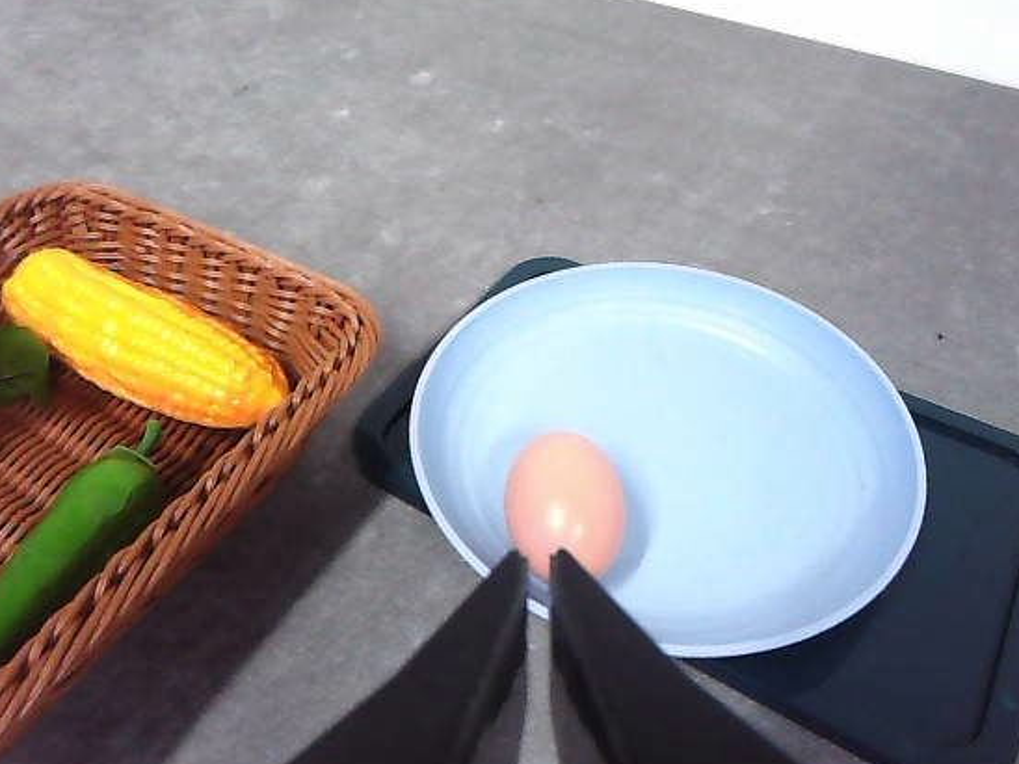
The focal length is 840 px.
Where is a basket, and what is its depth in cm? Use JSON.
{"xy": [302, 315], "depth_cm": 34.4}
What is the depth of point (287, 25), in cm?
63.4
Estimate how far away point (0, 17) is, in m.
0.634
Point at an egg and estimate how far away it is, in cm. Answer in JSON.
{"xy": [566, 504], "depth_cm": 28.5}
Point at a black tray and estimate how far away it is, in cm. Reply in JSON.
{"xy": [921, 683], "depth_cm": 28.8}
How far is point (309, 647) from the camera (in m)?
0.296
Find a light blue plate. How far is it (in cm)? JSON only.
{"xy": [761, 441], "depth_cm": 35.1}
